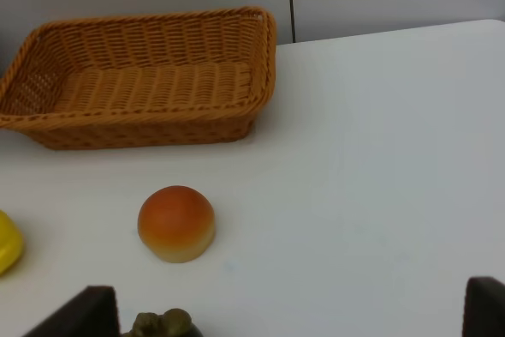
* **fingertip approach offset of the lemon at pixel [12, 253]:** 0.294m
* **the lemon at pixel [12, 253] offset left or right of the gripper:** left: 0.229m
